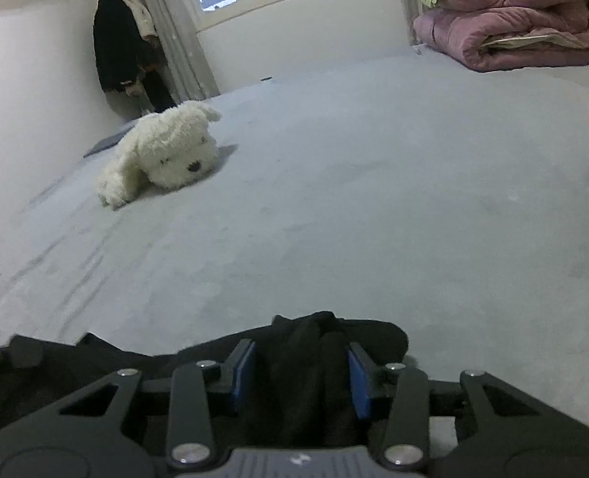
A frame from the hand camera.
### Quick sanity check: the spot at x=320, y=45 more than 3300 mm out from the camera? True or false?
False.

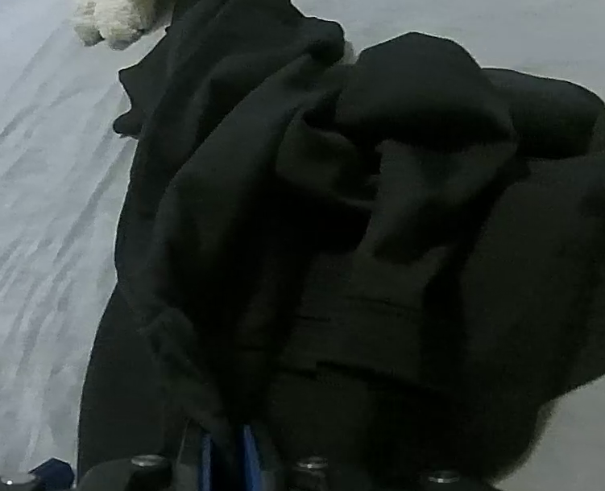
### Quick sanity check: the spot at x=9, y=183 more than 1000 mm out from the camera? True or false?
False.

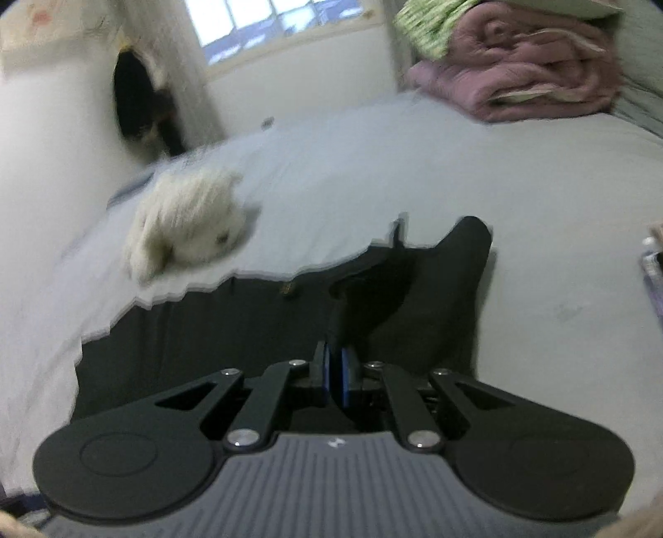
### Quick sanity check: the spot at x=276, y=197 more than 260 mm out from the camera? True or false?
True.

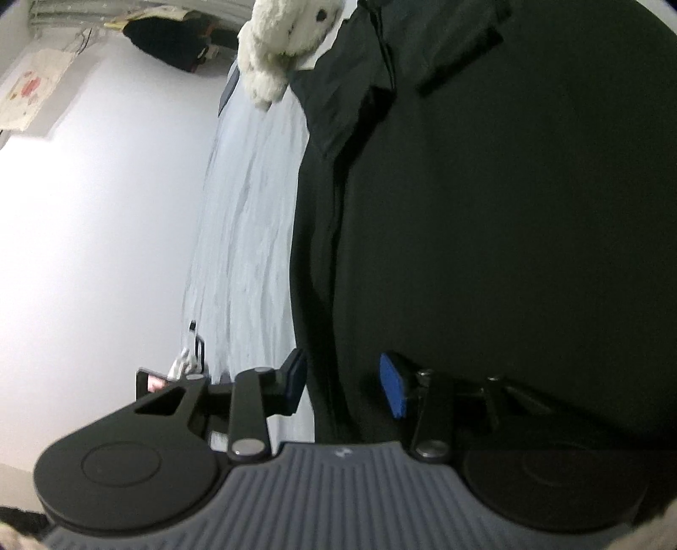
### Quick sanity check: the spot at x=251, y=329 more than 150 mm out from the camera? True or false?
True.

